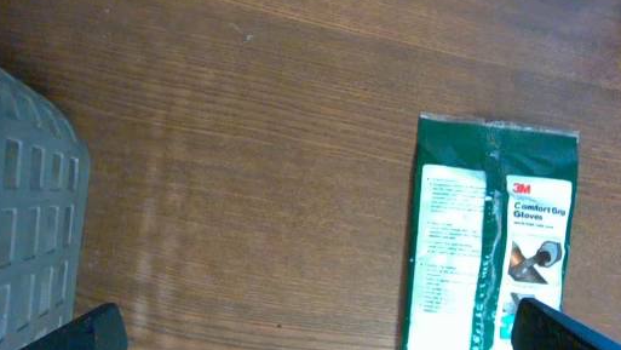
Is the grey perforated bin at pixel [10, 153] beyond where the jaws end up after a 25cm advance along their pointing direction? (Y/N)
N
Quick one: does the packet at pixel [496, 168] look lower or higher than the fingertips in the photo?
higher
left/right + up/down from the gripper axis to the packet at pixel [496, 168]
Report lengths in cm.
14.6cm to the right, 6.1cm down
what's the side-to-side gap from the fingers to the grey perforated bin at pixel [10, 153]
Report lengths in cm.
15.8cm to the left
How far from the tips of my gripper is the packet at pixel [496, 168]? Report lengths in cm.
27.9cm
